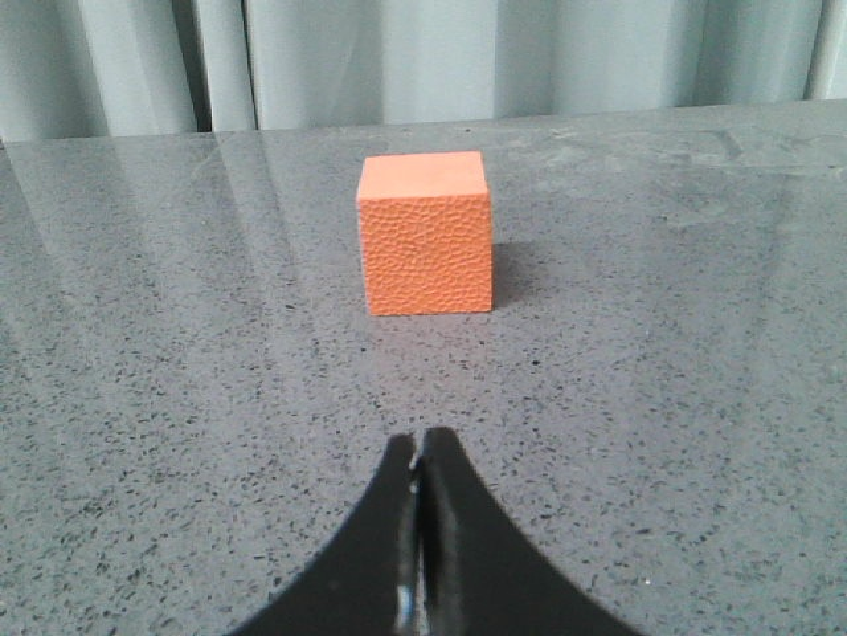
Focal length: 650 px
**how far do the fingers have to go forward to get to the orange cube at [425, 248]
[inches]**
7.3 inches

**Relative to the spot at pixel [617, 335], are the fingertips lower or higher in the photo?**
lower

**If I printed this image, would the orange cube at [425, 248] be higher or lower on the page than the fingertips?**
higher

